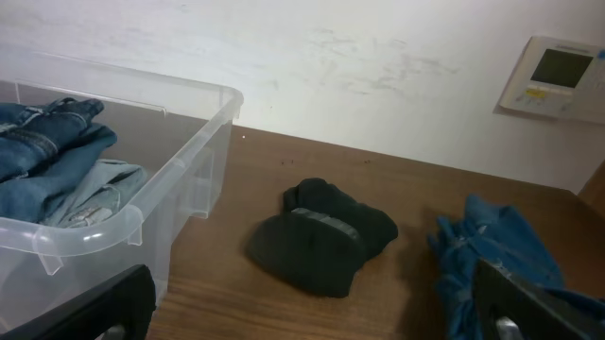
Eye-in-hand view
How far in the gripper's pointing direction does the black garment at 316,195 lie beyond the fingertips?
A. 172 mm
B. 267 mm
B
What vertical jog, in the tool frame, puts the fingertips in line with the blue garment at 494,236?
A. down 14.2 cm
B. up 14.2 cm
A
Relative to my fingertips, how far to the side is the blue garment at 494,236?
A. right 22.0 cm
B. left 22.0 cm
A
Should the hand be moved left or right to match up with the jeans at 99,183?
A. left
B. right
A
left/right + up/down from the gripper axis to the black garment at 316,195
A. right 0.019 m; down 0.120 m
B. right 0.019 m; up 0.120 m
A
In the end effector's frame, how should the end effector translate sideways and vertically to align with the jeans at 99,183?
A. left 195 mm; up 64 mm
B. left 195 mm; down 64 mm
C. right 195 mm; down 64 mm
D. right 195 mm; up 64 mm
B
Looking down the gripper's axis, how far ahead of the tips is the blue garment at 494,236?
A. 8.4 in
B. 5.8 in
A
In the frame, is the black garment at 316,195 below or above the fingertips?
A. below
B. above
B
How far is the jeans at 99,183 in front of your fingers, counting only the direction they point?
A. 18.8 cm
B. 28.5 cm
A
